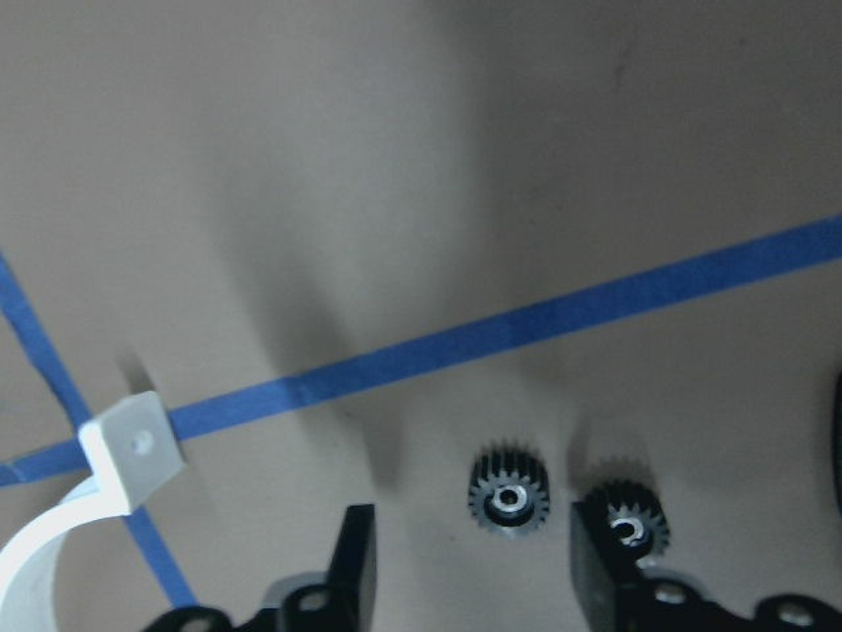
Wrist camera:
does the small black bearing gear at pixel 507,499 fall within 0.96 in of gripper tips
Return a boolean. true
